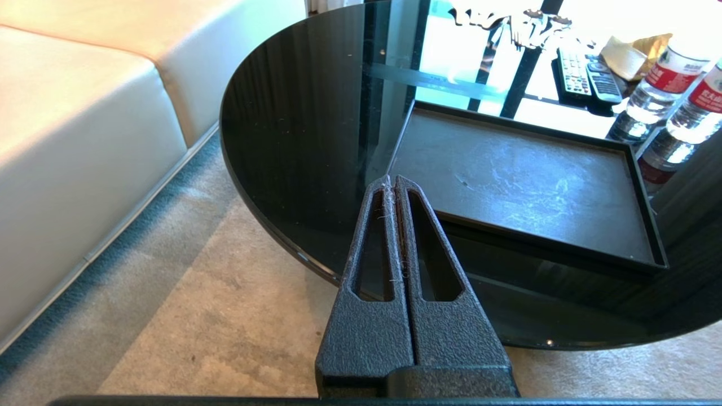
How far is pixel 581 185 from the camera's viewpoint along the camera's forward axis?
0.52 meters

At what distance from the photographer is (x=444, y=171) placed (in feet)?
1.73

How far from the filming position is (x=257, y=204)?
46.4 centimetres

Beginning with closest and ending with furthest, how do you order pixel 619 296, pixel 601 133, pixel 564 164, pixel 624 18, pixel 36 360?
pixel 619 296 < pixel 564 164 < pixel 601 133 < pixel 36 360 < pixel 624 18

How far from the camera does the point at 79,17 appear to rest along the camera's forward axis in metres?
0.89

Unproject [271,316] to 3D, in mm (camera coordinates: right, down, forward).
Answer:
(-202, 241, 831)

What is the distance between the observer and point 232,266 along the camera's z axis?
913mm

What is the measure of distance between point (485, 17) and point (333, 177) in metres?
0.70

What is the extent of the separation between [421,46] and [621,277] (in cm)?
60.0

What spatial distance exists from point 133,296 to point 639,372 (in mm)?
1138

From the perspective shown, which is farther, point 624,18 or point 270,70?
point 624,18

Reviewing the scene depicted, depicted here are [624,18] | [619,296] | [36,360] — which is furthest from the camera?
[624,18]

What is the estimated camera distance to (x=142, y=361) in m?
0.76

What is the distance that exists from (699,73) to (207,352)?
1.01m

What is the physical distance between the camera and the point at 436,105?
62.2cm

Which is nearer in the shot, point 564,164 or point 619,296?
point 619,296

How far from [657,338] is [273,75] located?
0.67 metres

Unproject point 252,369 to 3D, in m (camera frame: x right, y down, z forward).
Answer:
(-0.223, 0.326, 0.752)

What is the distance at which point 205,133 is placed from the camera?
102.9 centimetres

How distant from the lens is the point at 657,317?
39.6cm

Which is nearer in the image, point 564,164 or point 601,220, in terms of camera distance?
point 601,220

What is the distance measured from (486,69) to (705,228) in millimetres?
457

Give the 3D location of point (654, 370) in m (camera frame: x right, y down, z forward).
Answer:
(0.627, 0.344, 0.784)
